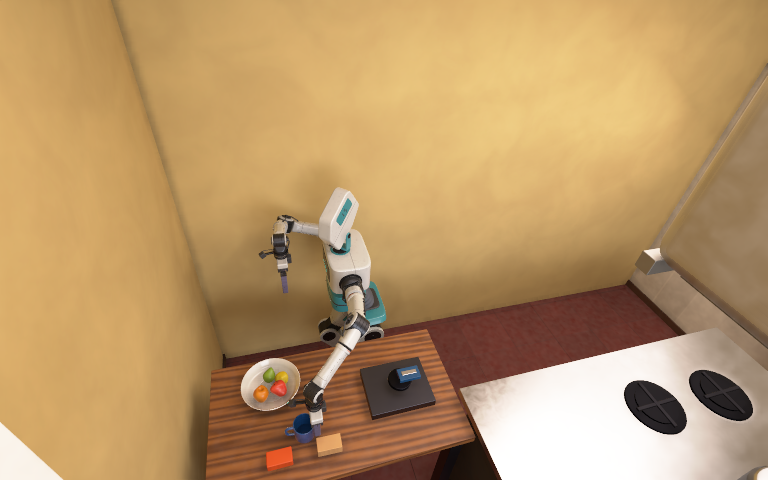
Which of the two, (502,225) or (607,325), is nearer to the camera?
(502,225)

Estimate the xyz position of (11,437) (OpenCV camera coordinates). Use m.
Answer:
(-0.175, 0.093, 0.186)

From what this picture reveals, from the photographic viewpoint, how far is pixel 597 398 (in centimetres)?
183.6

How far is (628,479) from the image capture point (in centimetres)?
156.7

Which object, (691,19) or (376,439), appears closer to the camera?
(376,439)

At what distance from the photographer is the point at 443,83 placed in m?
2.000

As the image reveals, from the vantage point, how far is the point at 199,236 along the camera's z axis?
7.079 ft

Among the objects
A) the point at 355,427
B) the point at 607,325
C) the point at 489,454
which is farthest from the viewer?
the point at 607,325

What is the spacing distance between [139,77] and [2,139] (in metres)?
1.025

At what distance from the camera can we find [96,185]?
113.3cm

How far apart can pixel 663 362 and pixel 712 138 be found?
1.811 metres

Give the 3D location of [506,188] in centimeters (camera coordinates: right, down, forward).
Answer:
(79.5, -33.4, 256.5)

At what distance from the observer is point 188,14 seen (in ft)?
5.036

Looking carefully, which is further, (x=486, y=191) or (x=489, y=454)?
(x=486, y=191)

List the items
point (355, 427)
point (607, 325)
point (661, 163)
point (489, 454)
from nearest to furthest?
point (489, 454) < point (355, 427) < point (661, 163) < point (607, 325)

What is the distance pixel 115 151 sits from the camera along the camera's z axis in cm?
130.7

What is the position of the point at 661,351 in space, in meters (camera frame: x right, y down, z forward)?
(1.456, 0.585, 2.074)

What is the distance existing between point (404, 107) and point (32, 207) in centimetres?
158.5

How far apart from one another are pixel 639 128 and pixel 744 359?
1453 mm

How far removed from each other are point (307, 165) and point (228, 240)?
2.081 feet

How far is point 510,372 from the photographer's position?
9.544 ft

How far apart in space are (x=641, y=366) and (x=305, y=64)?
2187 mm

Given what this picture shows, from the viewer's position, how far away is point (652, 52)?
7.314 ft
